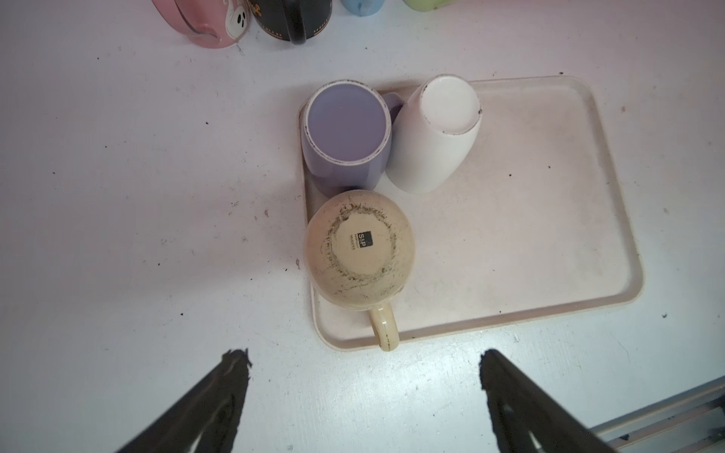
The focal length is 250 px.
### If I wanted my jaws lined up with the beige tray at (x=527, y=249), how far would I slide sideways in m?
Right: 0.19 metres

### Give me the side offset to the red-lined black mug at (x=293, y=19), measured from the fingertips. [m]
Left: 0.06 metres

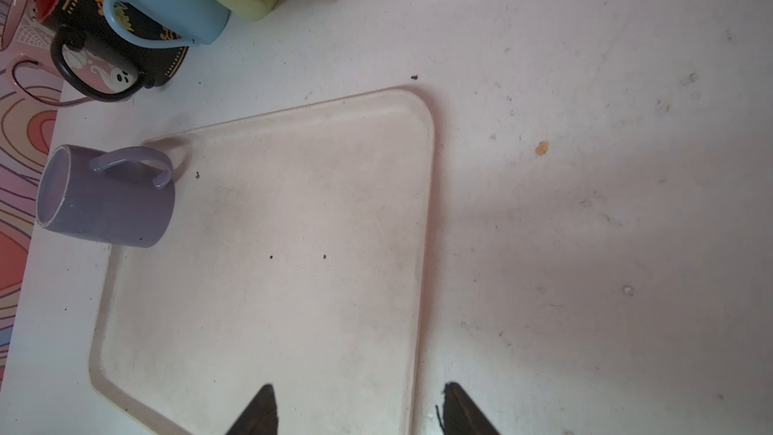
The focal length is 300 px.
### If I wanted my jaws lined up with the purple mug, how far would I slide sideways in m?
Left: 0.23 metres

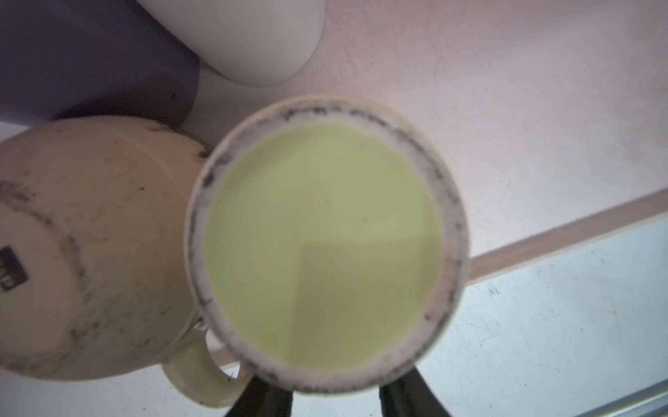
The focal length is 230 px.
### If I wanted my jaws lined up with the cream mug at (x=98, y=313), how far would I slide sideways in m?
Left: 0.07 metres

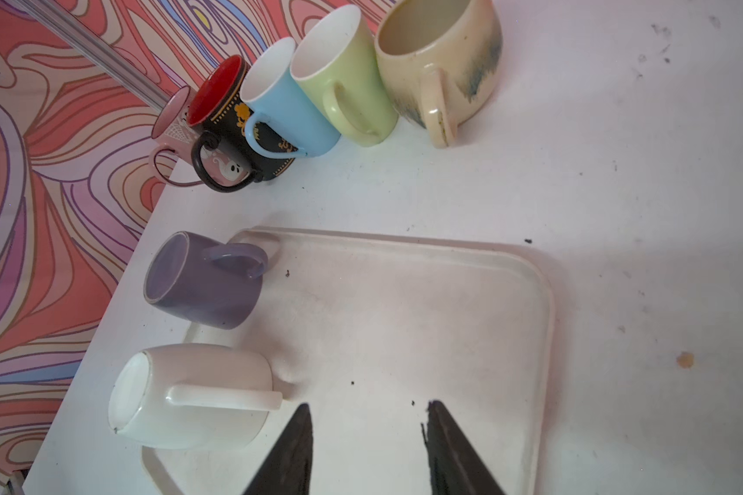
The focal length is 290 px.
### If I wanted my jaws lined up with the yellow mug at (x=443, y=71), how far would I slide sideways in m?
Right: 0.06 metres

